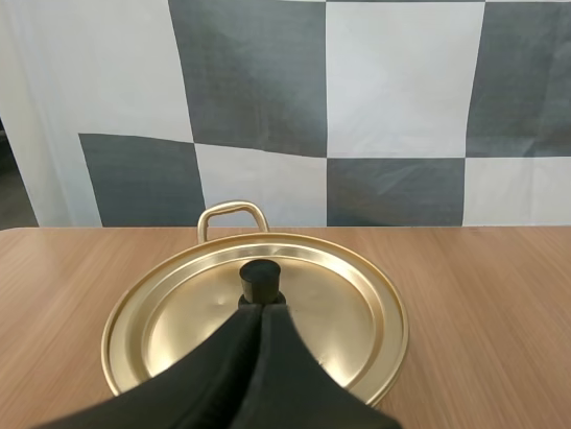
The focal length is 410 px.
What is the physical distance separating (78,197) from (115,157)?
9.2cm

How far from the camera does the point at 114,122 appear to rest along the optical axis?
1.618 feet

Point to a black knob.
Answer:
[261, 280]

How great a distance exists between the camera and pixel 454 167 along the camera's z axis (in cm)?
44.5

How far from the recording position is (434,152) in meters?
0.441

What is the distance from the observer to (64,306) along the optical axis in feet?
1.172

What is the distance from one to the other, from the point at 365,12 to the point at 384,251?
0.243 metres

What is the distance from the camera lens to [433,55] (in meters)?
0.411

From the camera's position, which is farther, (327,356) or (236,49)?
(236,49)

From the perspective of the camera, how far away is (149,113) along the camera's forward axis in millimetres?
474

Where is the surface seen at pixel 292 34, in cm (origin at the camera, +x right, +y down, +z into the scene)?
(0.8, -18.2, 41.2)

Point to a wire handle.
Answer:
(231, 218)

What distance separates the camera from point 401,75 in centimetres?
41.9

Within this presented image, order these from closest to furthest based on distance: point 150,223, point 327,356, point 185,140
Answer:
point 327,356
point 185,140
point 150,223

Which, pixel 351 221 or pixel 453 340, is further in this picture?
pixel 351 221

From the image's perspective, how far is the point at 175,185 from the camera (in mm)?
518

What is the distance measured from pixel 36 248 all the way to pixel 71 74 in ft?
0.653

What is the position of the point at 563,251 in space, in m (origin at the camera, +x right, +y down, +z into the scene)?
(0.289, 0.038, 0.403)

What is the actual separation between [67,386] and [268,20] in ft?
1.188
